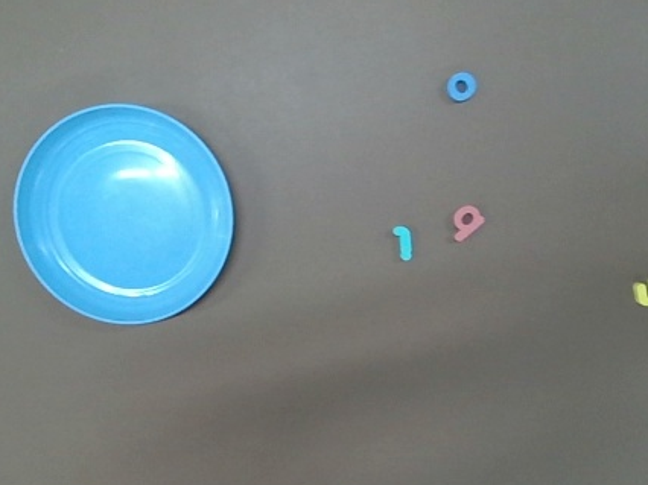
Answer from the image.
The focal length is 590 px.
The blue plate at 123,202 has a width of 19.6cm.
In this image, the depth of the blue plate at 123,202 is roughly 54.5cm.
